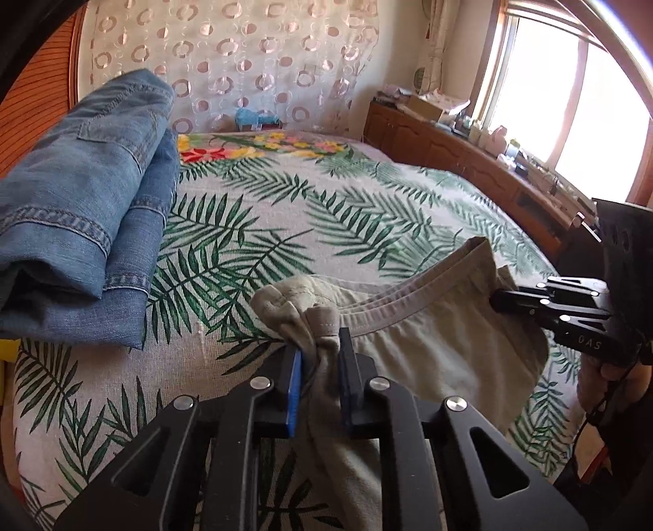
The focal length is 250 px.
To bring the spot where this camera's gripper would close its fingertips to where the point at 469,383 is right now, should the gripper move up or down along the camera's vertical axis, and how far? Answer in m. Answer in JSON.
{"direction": "down", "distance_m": 0.034}

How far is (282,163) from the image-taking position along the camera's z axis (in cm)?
30.0

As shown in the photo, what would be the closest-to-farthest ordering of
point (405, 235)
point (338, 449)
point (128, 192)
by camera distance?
1. point (338, 449)
2. point (128, 192)
3. point (405, 235)

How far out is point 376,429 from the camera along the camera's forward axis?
6.3 centimetres

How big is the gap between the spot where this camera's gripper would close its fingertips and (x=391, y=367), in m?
0.04

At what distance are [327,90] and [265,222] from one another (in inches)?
75.61

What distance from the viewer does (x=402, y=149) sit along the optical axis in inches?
63.75

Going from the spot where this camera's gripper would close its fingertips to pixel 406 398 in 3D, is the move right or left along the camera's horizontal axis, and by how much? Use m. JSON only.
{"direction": "right", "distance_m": 0.027}

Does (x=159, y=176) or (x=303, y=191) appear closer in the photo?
(x=159, y=176)

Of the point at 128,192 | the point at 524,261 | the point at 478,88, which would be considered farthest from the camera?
the point at 478,88

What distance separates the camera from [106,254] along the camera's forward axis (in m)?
0.10

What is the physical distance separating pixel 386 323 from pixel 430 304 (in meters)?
0.04

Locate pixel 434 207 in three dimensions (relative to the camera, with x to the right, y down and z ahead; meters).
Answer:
(0.150, -0.088, 0.300)

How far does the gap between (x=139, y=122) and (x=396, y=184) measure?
12.36 inches

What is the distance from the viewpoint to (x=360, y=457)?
88 millimetres

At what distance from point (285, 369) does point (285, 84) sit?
6.499ft

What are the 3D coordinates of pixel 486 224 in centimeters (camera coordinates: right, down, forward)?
(24.9, -7.4, 31.2)

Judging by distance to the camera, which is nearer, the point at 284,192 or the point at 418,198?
the point at 284,192

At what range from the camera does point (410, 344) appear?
0.14 m

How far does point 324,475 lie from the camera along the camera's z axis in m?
0.09

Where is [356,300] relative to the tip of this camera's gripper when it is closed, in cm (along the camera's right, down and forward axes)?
(2.3, -1.8, 2.8)

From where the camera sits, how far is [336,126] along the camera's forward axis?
1.81m

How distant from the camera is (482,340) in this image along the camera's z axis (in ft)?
0.49

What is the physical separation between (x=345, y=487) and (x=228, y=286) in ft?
0.44

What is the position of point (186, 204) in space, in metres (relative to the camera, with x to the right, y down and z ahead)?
(-0.126, -0.065, 0.209)

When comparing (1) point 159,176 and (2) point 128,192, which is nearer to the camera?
(2) point 128,192

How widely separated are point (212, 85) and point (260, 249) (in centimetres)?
181.8
